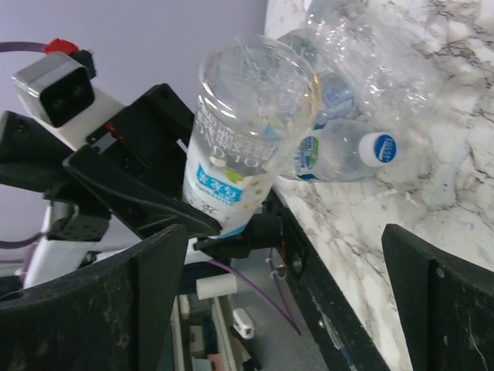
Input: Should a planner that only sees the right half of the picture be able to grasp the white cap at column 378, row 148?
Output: yes
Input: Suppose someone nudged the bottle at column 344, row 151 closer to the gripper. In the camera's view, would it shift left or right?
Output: left
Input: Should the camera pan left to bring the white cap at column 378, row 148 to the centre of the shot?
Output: no
